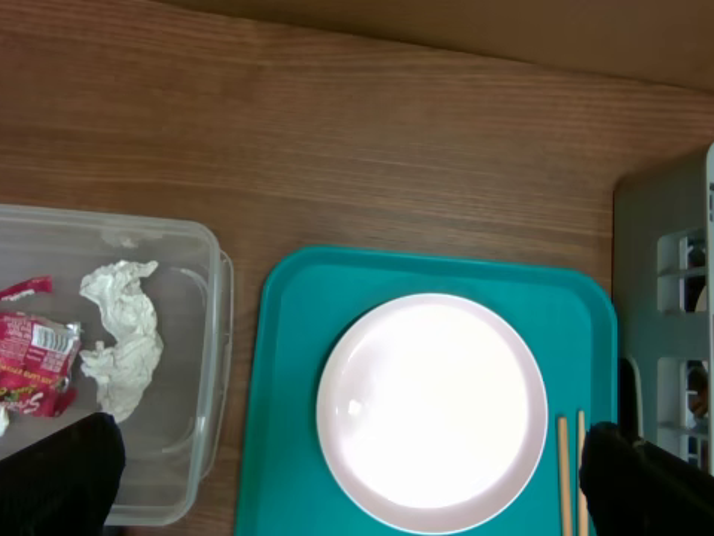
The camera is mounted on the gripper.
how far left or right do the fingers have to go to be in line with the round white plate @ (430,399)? For the round white plate: 6 centimetres to the right.
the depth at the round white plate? 40 centimetres, roughly.
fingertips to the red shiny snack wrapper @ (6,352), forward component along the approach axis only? Roughly 23 centimetres.
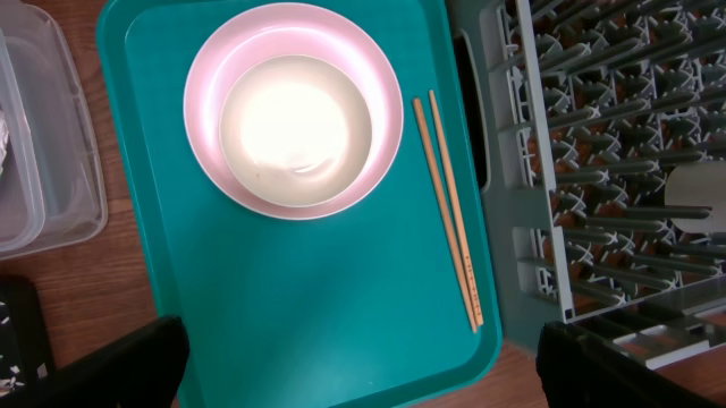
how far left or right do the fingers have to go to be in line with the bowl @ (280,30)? For the bowl @ (280,30): 7 centimetres to the left.
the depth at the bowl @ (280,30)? 32 centimetres, roughly.
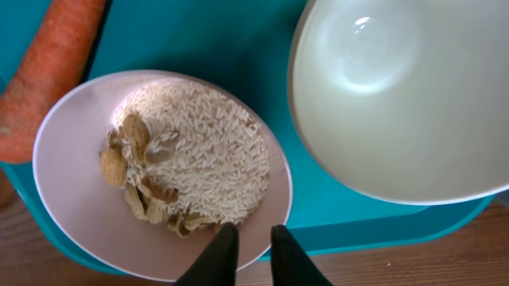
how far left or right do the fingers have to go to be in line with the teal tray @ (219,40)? For the teal tray: 2 centimetres to the left.
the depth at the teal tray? 14 centimetres, roughly.
